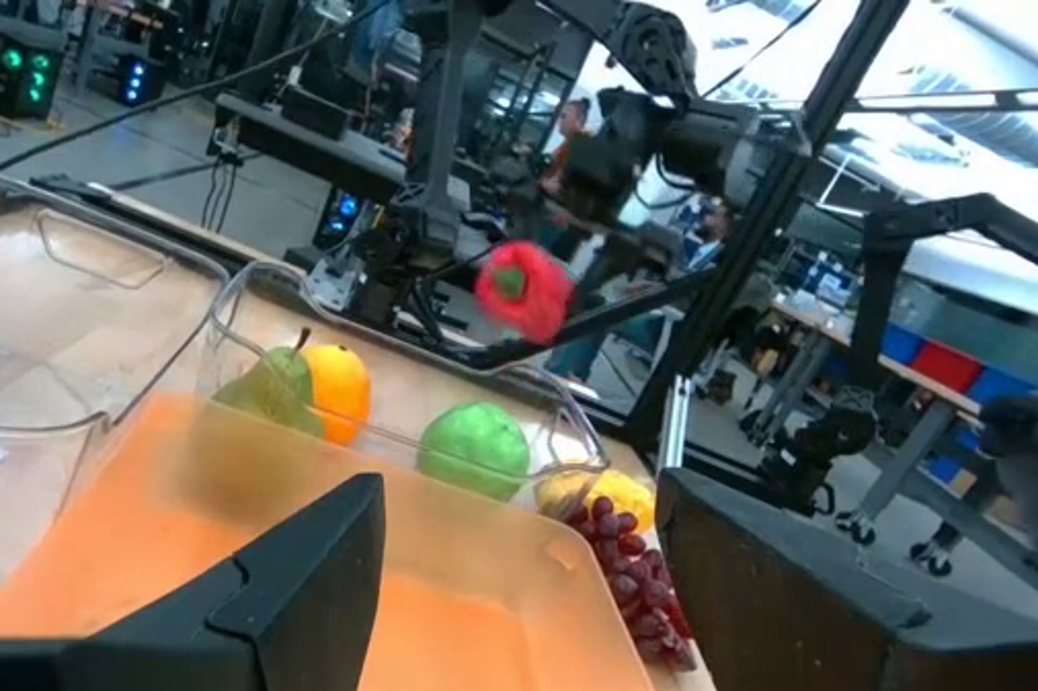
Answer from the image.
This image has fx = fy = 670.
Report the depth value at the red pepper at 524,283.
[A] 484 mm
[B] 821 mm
A
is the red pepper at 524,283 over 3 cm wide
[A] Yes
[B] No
A
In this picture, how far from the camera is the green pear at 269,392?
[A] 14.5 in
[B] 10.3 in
A
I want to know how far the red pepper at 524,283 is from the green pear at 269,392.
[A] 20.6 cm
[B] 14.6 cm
A
